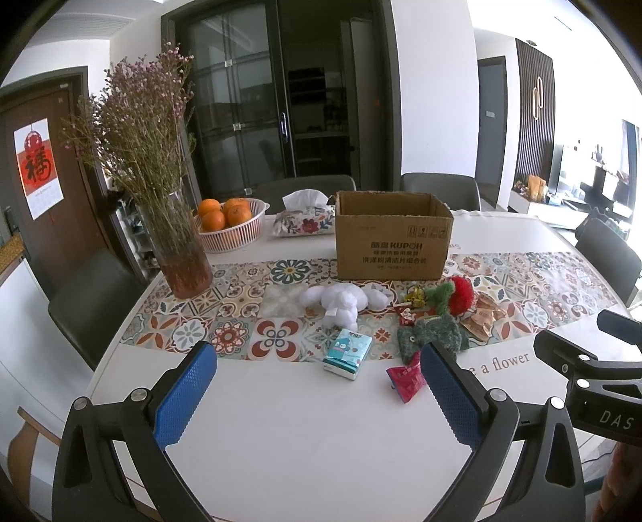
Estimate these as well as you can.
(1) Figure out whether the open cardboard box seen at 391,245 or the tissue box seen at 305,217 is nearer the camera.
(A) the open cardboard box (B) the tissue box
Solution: (A)
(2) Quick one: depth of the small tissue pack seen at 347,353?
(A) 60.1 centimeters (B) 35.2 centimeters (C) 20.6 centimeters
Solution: (B)
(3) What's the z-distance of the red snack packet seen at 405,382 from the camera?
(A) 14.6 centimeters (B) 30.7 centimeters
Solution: (B)
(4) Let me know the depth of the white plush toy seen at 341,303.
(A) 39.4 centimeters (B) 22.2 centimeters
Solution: (A)
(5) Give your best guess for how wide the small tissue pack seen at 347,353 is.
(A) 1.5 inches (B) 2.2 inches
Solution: (B)
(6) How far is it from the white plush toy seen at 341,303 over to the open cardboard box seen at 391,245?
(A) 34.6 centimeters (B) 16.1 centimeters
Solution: (B)
